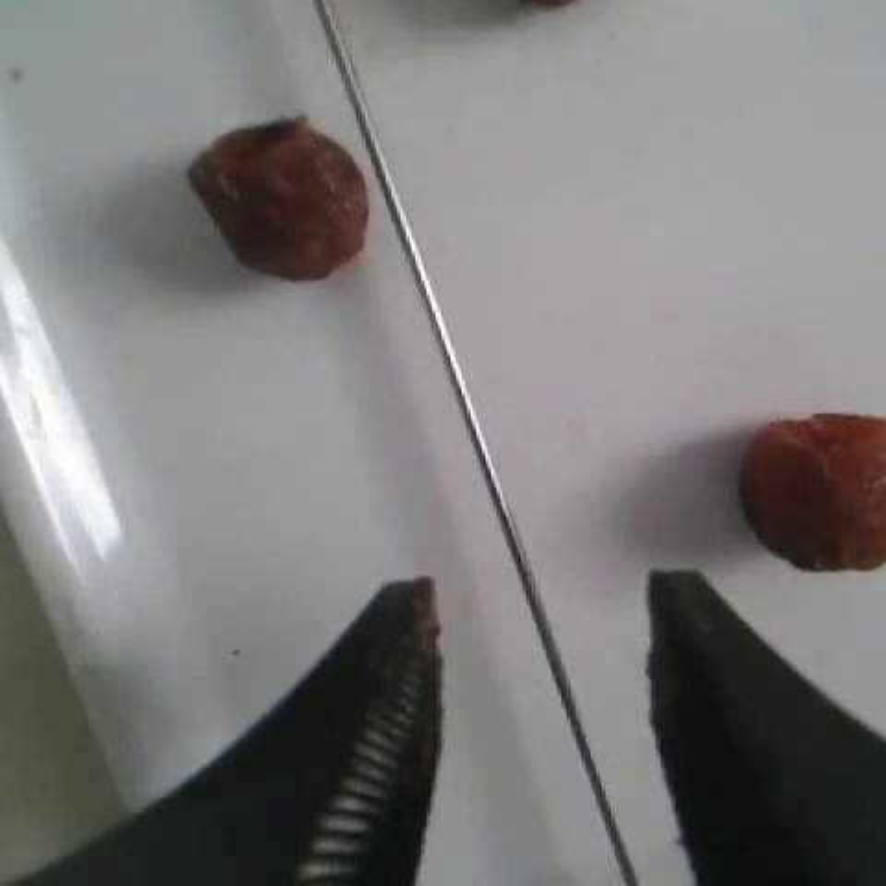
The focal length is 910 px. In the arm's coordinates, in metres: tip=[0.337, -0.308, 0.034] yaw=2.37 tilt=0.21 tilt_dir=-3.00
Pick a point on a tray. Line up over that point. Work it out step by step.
Tray: pixel (717, 222)
Going straight down, the gripper lands at: (503, 528)
Gap right in the picture ≈ 0.038 m
Gap up in the picture ≈ 0.054 m
Picture right, in the arm's axes = (cos(yaw), sin(yaw)) = (cos(2.37), sin(2.37)) = (-0.717, 0.697)
Picture up, in the arm's axes = (-sin(yaw), cos(yaw)) = (-0.697, -0.717)
Move = gap right * picture right + gap up * picture up = 0.038 * (-0.717, 0.697) + 0.054 * (-0.697, -0.717) = (-0.065, -0.012) m
Target = tip + move = (0.337, -0.308) + (-0.065, -0.012) = (0.272, -0.320) m
Distance to move = sqrt((-0.065)^2 + (-0.012)^2) = 0.066 m
Lined up before the move (within 0.02 m)? 0.066 >= 0.02, so no
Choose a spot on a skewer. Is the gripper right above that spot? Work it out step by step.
Skewer: pixel (464, 395)
Going straight down, the gripper lands at: (503, 528)
Gap right in the picture ≈ -0.007 m
Gap up in the picture ≈ 0.024 m
Picture right, in the arm's axes = (cos(yaw), sin(yaw)) = (cos(2.37), sin(2.37)) = (-0.717, 0.697)
Picture up, in the arm's axes = (-sin(yaw), cos(yaw)) = (-0.697, -0.717)
Move = gap right * picture right + gap up * picture up = -0.007 * (-0.717, 0.697) + 0.024 * (-0.697, -0.717) = (-0.012, -0.022) m
Target = tip + move = (0.337, -0.308) + (-0.012, -0.022) = (0.325, -0.330) m
Distance to move = sqrt((-0.012)^2 + (-0.022)^2) = 0.025 m
Lined up (within 0.02 m)? 0.025 >= 0.02, so no
